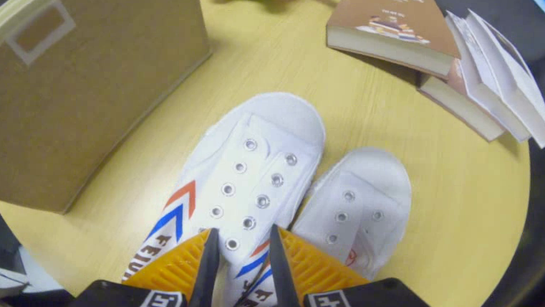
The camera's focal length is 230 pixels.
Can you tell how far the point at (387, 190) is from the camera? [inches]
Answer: 6.4in
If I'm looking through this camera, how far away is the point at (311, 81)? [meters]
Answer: 0.251m
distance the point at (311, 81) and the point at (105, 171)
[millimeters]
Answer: 249mm
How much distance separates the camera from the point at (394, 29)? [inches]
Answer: 8.7in
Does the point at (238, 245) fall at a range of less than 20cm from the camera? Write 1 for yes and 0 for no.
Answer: 1
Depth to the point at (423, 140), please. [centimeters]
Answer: 23.3cm
